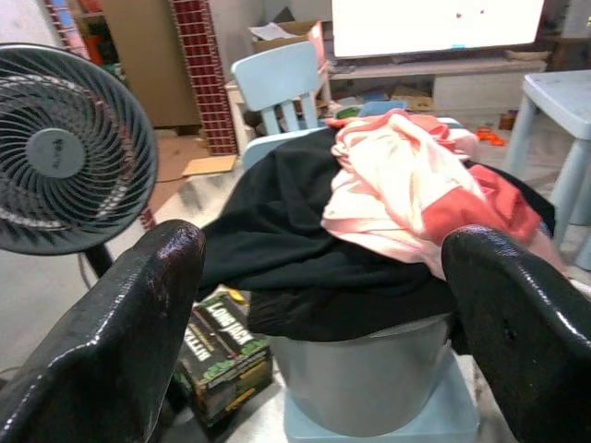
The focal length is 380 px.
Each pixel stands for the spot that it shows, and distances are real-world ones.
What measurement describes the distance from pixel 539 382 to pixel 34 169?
55.1 centimetres

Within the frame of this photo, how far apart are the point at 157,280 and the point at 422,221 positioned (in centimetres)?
27.8

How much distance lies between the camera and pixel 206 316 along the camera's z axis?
101.2 centimetres

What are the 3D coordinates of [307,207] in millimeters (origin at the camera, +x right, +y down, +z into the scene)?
(9, -15, 435)

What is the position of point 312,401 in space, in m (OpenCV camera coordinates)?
(0.019, 0.283, 0.586)

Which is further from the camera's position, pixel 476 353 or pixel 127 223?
pixel 127 223

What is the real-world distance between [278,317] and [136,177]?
0.301 meters

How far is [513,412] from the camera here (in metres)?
0.074

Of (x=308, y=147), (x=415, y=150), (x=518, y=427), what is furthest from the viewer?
(x=308, y=147)

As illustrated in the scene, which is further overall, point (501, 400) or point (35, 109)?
point (35, 109)

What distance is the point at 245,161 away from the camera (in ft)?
2.076

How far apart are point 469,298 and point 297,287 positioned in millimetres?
267

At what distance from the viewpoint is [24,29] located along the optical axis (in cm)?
94.6

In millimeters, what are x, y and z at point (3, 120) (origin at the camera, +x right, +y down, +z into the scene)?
(-347, -117, 437)

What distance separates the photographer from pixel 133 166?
51.6 cm

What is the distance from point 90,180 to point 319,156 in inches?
12.25

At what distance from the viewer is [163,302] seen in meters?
0.073

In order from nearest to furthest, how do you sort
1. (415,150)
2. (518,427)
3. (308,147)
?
(518,427) → (415,150) → (308,147)

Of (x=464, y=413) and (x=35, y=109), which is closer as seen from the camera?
(x=35, y=109)

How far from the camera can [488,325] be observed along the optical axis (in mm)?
81

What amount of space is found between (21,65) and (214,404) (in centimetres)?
76.9

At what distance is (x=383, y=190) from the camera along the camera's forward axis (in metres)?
0.365

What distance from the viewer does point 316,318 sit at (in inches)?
13.88
